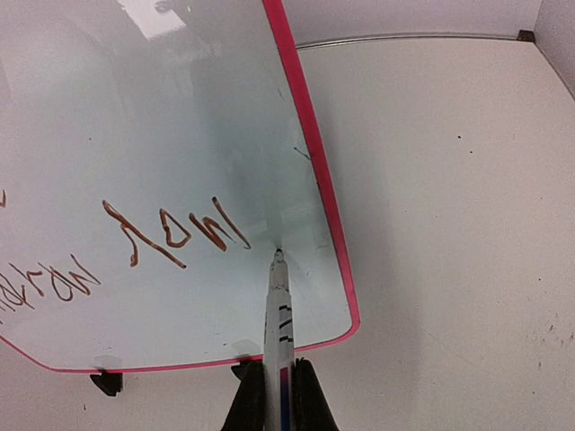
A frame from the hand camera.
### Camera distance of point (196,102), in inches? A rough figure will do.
4 in

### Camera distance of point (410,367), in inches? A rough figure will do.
8 in

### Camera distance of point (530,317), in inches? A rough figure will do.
8 in

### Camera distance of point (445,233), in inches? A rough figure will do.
10 in

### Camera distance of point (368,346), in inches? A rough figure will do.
9 in

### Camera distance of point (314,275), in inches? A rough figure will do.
6 in

